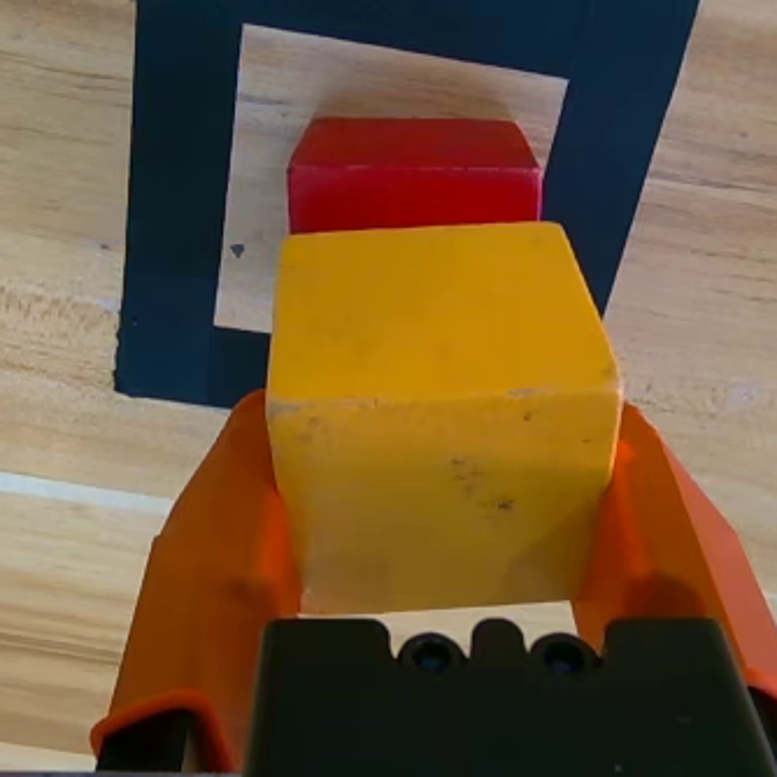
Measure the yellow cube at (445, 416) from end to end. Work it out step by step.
Real size ≈ 5.4 cm
Opposite edges: (435, 229), (456, 605)
Size in pixels = sqrt((456 - 435)^2 + (605 - 229)^2) = 377 px
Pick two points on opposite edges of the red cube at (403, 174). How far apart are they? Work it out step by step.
Real size ≈ 3.8 cm
Opposite edges: (289, 174), (538, 174)
Size in pixels = 538 - 289 = 249 px
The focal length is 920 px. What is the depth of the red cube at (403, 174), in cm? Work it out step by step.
Distance from the camera = focal length * real size / size in pixels = 920 * 3.8 / 249 = 14.0 cm
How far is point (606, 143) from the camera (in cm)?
17.8
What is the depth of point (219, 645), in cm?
9.6
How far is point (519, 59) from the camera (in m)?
0.17
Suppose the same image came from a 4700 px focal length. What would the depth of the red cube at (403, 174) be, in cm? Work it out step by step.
Distance from the camera = focal length * real size / size in pixels = 4700 * 3.8 / 249 = 71.7 cm
